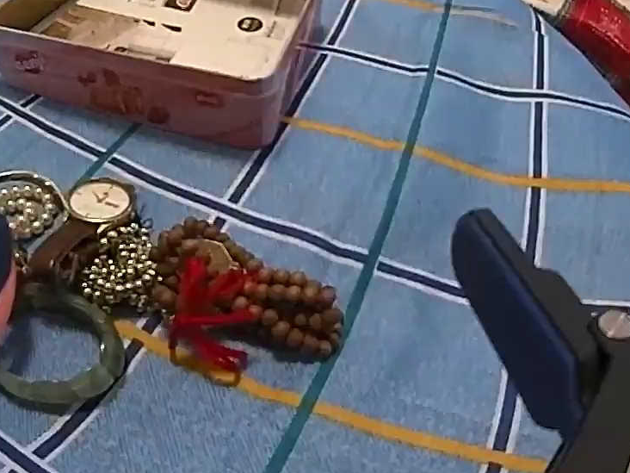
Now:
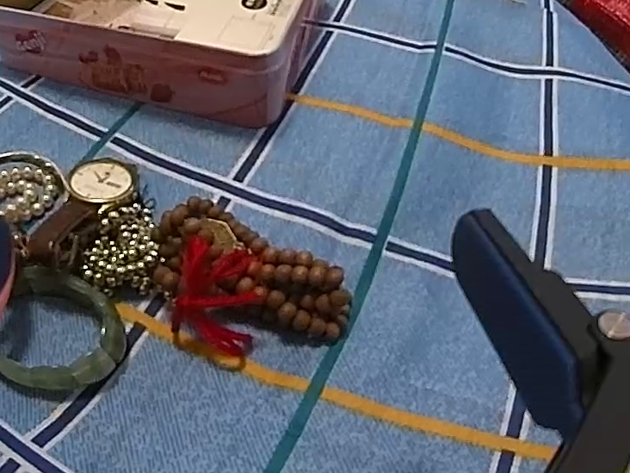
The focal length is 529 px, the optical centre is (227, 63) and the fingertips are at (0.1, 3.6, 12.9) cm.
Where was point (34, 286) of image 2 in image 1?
[35, 303]
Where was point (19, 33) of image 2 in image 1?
[18, 52]
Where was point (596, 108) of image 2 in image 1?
[585, 130]
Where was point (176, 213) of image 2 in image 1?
[173, 233]
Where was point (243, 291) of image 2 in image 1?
[239, 310]
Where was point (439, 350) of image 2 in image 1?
[428, 367]
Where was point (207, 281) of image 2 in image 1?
[204, 299]
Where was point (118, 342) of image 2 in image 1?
[116, 358]
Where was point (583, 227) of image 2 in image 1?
[571, 247]
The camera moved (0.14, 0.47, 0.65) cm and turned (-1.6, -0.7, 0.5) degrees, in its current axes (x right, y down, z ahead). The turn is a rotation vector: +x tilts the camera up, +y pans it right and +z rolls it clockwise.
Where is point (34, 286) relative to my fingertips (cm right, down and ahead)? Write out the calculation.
Same point in image 1: (35, 303)
Lens distortion: too large to triangulate
Depth by eye ≈ 20.4 cm
Right of the camera ≈ -8.4 cm
Down from the camera ≈ 9.7 cm
Offset = (right, down, depth) − fingertips = (-8.4, 9.7, 20.4) − (0.1, 3.6, 12.9) = (-8.5, 6.1, 7.5) cm
If I closed now, would that point be between the fingertips? no
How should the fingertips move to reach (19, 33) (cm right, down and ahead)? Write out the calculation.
Same point in image 1: (18, 52)
Lens distortion: small
With the camera's turn undone = (18, 52) rotated by (1.6, 0.7, -0.5) degrees = (25, 39)
Parallax in x = 25 − 19 = 6 px, too small to triangulate
Depth by eye ≈ 31.1 cm
Right of the camera ≈ -13.0 cm
Down from the camera ≈ -1.9 cm
Offset = (right, down, depth) − fingertips = (-13.0, -1.9, 31.1) − (0.1, 3.6, 12.9) = (-13.1, -5.5, 18.2) cm
If I closed now, would that point be between the fingertips? no
